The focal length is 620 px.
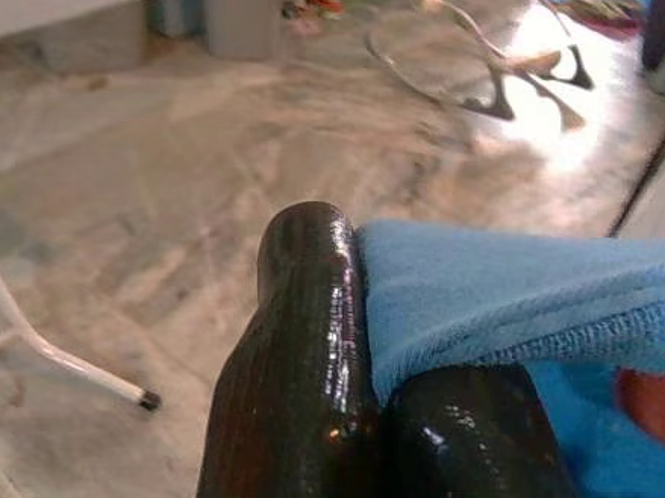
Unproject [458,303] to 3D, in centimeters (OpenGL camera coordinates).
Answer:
(1.3, -0.6, -6.7)

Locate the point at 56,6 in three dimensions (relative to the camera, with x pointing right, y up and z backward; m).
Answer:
(-0.218, 0.192, -0.473)

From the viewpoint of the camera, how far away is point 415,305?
0.225 ft

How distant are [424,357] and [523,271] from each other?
16mm

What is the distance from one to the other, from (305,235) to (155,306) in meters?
1.108

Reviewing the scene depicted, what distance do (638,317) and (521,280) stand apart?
11 mm

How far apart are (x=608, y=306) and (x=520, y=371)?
1.1 cm

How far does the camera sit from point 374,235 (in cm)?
9.1

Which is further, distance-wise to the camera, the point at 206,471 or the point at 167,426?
the point at 167,426

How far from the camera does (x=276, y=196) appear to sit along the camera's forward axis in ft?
4.613

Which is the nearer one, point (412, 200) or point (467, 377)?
point (467, 377)

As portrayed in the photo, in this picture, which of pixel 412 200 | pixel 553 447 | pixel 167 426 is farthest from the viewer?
pixel 412 200

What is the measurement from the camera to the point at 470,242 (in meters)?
0.080

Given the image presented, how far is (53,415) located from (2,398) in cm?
9.5

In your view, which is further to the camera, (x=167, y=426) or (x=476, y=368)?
(x=167, y=426)

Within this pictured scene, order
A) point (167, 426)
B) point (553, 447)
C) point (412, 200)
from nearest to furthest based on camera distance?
1. point (553, 447)
2. point (167, 426)
3. point (412, 200)

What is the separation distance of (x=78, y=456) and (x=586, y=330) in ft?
3.225

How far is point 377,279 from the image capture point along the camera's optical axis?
0.250 feet

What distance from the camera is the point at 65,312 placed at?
111.1cm

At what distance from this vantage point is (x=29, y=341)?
92.0cm

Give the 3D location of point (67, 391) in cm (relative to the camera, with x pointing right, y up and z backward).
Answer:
(-42.2, -22.6, -98.9)

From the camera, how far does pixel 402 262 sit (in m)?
0.079

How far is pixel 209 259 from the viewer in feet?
4.054
